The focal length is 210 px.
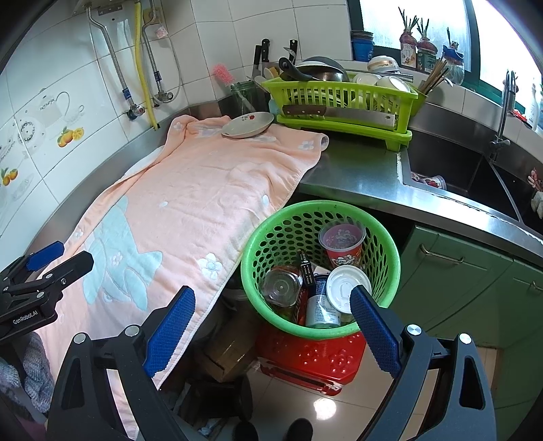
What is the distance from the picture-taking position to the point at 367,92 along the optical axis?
0.38 m

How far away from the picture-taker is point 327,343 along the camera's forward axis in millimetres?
449

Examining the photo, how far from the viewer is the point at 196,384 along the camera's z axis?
0.62 metres

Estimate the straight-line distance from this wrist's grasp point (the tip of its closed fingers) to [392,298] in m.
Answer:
0.23

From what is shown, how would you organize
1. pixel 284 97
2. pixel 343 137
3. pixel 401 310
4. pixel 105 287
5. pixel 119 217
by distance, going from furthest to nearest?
pixel 401 310 → pixel 343 137 → pixel 284 97 → pixel 119 217 → pixel 105 287

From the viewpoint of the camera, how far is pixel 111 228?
16.74 inches

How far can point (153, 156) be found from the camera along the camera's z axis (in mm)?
605

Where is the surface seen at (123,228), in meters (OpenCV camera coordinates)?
(-0.353, -0.005, 0.411)

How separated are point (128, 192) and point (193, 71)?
20.51 inches

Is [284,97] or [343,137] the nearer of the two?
[284,97]

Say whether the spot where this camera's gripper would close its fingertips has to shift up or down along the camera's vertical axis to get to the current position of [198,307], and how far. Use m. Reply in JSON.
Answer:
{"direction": "down", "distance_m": 0.081}

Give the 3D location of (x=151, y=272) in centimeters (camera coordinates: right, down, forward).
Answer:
(-20.5, 7.1, 31.3)

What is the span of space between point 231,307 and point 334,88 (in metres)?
0.86

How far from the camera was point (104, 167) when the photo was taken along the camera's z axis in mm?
486

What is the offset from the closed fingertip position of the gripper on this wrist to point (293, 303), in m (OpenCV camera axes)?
(0.038, 0.091, 0.218)

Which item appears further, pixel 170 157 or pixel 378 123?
pixel 170 157

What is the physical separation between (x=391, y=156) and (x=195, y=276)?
527mm

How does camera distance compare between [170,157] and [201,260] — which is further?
[170,157]

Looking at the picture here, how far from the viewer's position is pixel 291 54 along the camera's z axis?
0.59 meters

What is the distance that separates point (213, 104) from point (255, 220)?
1.891 ft

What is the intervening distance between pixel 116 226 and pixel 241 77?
2.544ft

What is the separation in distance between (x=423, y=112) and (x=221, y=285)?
83.9 centimetres

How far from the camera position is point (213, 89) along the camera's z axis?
639 mm

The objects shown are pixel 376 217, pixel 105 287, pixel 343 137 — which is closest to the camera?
pixel 105 287

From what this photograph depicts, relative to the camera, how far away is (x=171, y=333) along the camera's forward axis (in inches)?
3.29

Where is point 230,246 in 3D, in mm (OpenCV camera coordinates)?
(-69, 26, 349)

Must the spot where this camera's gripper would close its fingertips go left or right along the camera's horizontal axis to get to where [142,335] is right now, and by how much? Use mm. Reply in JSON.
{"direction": "left", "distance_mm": 55}
